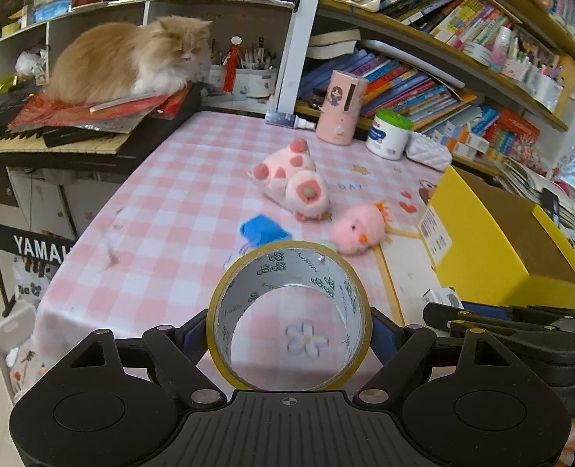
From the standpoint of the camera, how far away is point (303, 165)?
1.181ft

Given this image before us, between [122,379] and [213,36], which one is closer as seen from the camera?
[122,379]

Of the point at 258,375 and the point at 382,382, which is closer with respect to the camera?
the point at 382,382

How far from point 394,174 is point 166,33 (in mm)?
571

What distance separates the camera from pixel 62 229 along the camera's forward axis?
97.3 cm

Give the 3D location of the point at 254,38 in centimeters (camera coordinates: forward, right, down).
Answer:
(75.5, -10.7, -61.7)

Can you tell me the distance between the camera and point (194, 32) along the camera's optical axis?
47.6 centimetres

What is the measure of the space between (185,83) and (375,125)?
17.52 inches

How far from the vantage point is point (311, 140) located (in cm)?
61.7

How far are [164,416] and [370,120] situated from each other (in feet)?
2.574

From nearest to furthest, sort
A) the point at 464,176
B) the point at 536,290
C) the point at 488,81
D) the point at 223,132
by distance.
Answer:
the point at 536,290, the point at 464,176, the point at 223,132, the point at 488,81

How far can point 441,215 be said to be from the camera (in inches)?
14.43

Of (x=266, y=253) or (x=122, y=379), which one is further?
(x=266, y=253)

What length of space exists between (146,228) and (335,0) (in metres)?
0.624

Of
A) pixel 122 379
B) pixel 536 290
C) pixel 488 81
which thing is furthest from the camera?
pixel 488 81

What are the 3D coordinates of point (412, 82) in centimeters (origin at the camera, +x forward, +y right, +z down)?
(66.8, 34.7, -42.6)

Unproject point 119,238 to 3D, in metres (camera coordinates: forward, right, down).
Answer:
(0.295, -0.195, 0.005)

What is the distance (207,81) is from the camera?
0.769 metres

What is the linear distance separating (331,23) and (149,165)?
1.905 ft

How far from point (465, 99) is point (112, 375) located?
953 mm

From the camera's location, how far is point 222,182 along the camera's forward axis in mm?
420

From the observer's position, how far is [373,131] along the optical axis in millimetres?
625

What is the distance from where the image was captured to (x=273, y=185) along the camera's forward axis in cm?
36.2
